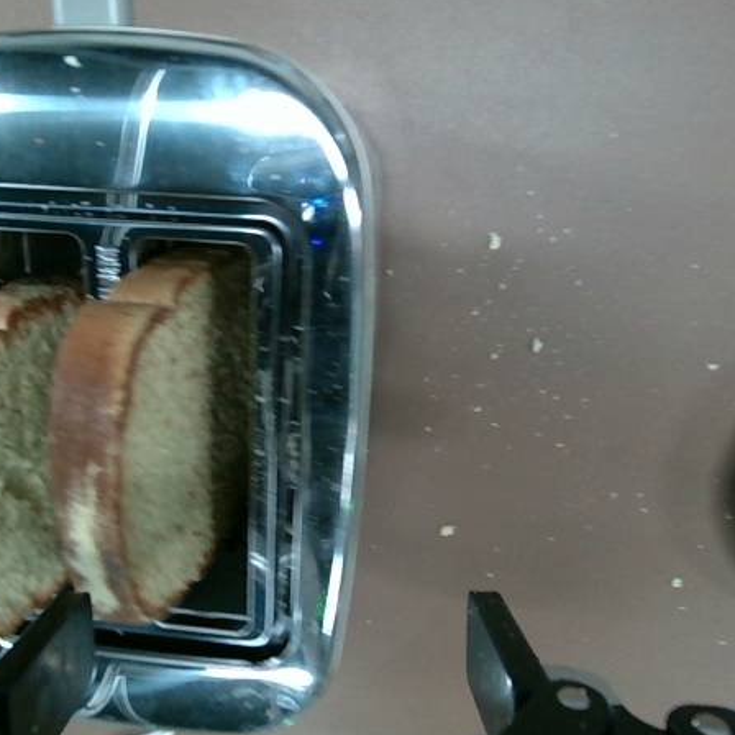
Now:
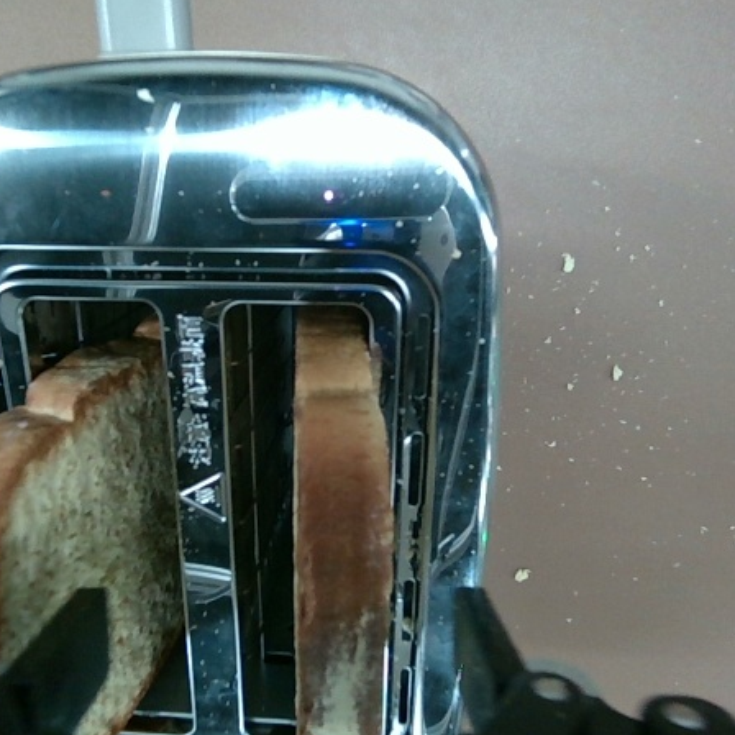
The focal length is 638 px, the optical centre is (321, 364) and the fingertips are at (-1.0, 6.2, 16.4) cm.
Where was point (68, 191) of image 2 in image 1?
[8, 137]
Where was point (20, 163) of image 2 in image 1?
out of view
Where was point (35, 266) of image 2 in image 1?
out of view
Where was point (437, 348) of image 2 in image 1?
[307, 284]
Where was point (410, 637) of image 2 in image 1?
[293, 539]
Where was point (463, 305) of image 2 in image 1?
[327, 248]
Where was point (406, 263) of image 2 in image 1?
[281, 210]
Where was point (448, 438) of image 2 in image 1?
[316, 361]
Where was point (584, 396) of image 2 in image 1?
[507, 365]
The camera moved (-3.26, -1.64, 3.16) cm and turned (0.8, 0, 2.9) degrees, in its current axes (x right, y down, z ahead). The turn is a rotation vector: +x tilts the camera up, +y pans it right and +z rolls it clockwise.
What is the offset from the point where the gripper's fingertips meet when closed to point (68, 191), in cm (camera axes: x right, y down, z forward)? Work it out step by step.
Match in image 1: (8, 137)
Lens distortion: small
Corrected for the turn = (8, 137) rotated by (-0.8, 0, -2.9) degrees = (-1, 163)
Shift in x = -1 - 68 = -69 px
Pixels from centre = -1 - 321 = -322 px
Depth = (focal length * move right - pixels from centre * move ahead) / shift = (638 * (-3.26) - (-322) * 3.16) / (-69) = (-2079.88 - (-1017.52)) / (-69) = -1062.36 / (-69) = 15.4 cm
Right of the camera = (x - centre x) * depth / focal length = (68 - 321) * 15.4 / 638 = -6.1 cm
Down from the camera = (y - centre y) * depth / focal length = (191 - 364) * 15.4 / 638 = -4.2 cm
Offset = (right, down, depth) - fingertips = (-6.1, -4.2, 15.4) - (-1.0, 6.2, 16.4) = (-5.1, -10.4, -1.0) cm
Would closing now pinch that exact spot? no
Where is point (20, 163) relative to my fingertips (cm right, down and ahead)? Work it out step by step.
Match in image 1: out of view, so can't triangulate
Depth ~ 14.6 cm
Right of the camera ~ -7.0 cm
Down from the camera ~ -4.7 cm
Offset = (right, down, depth) - fingertips = (-7.0, -4.7, 14.6) - (-1.0, 6.2, 16.4) = (-6.0, -10.9, -1.8) cm
Would closing now pinch that exact spot? no
